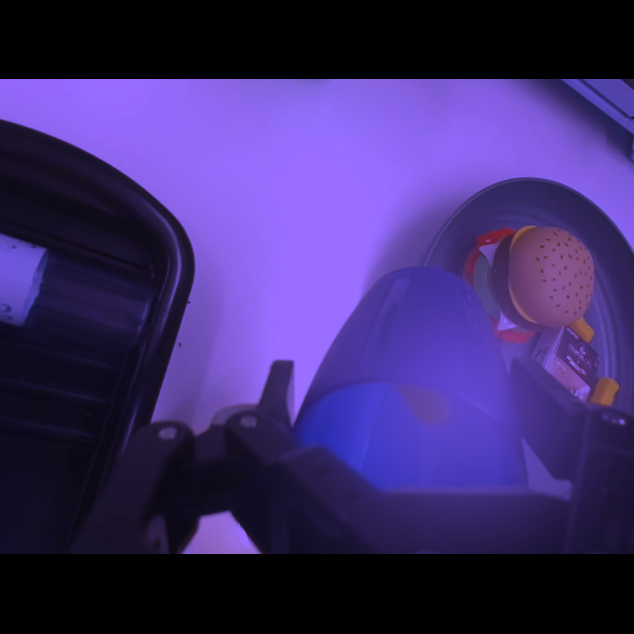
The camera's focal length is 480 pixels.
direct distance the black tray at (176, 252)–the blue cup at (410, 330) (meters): 0.14
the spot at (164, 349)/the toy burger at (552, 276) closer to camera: spot at (164, 349)
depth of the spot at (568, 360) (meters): 0.36
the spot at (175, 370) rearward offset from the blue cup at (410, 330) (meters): 0.11
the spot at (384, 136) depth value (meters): 0.34
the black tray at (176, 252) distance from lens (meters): 0.24
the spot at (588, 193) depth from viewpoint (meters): 0.44
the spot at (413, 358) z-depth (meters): 0.14
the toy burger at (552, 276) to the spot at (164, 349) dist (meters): 0.24
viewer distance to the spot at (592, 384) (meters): 0.37
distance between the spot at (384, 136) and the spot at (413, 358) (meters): 0.24
